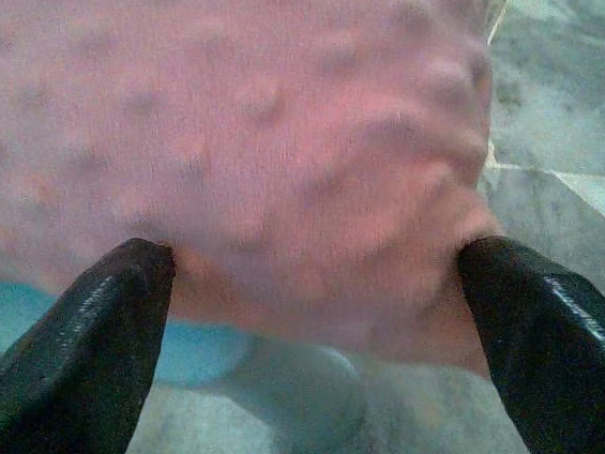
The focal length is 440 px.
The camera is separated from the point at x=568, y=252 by 45.7 centimeters.
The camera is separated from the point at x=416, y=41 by 9.5 centimeters.
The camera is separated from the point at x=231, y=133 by 8.9 centimeters.
